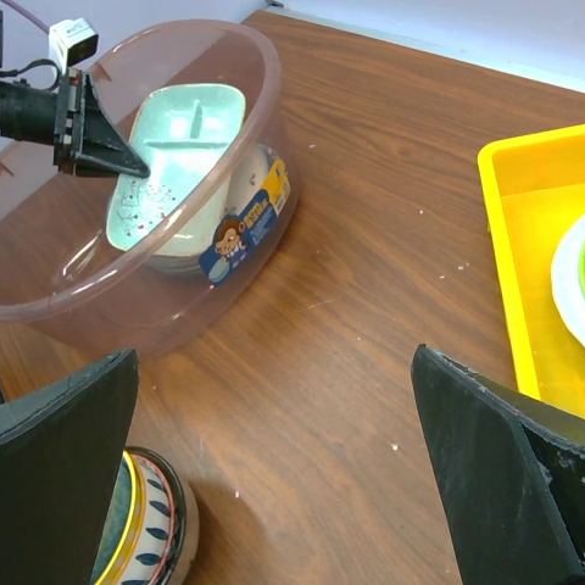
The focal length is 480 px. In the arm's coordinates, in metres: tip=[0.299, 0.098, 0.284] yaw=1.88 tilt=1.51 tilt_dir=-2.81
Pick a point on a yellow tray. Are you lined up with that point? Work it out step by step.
Yellow tray: pixel (542, 179)
Going straight down, the gripper lands at: (401, 525)
Offset right in the picture: about 0.177 m
Offset up in the picture: about 0.281 m
Picture right, in the arm's axes = (cos(yaw), sin(yaw)) = (cos(1.88), sin(1.88)) = (-0.304, 0.953)
Picture up, in the arm's axes = (-sin(yaw), cos(yaw)) = (-0.953, -0.304)
Move = offset right * picture right + offset up * picture up = 0.177 * (-0.304, 0.953) + 0.281 * (-0.953, -0.304) = (-0.322, 0.083) m
Goal = tip + move = (0.299, 0.098) + (-0.322, 0.083) = (-0.023, 0.181) m
Distance to move = sqrt((-0.322)^2 + 0.083^2) = 0.333 m
Lined up (within 0.02 m)? 0.333 >= 0.02, so no
